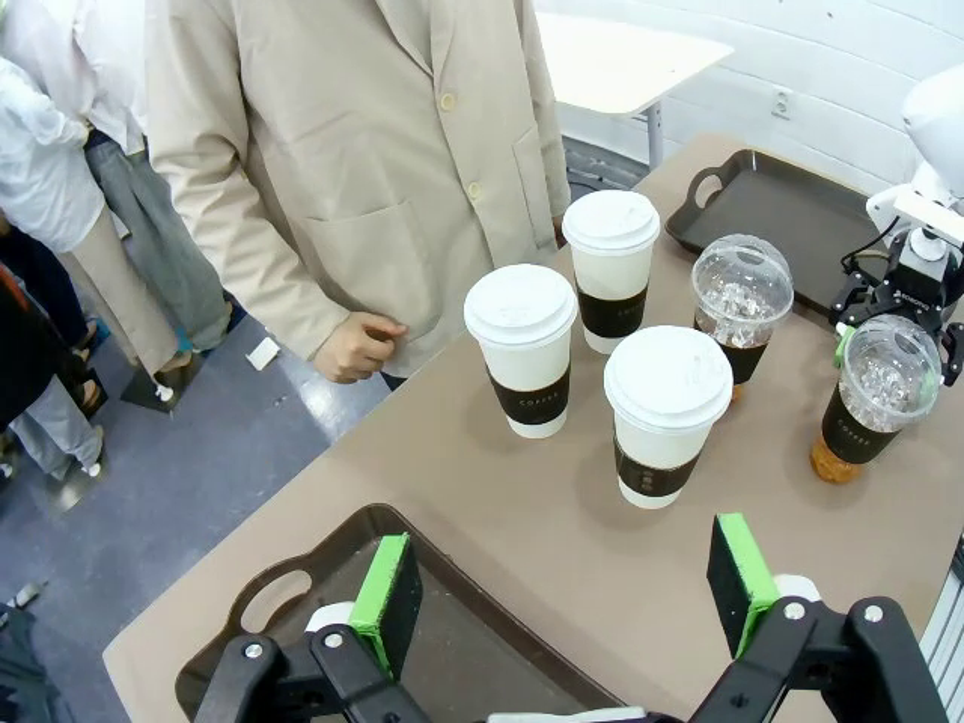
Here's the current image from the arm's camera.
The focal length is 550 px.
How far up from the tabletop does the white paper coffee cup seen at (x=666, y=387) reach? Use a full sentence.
The white paper coffee cup seen at (x=666, y=387) rises 17.0 cm from the tabletop.
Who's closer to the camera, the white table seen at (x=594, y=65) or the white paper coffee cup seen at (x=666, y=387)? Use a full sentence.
Between the white table seen at (x=594, y=65) and the white paper coffee cup seen at (x=666, y=387), the lens is nearest to the white paper coffee cup.
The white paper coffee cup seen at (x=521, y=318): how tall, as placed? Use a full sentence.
As it sits, the white paper coffee cup seen at (x=521, y=318) is 16.8 cm tall.
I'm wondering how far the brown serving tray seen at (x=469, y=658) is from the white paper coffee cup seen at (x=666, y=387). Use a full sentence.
The brown serving tray seen at (x=469, y=658) lies at a distance from the white paper coffee cup seen at (x=666, y=387) of about 27.2 cm.
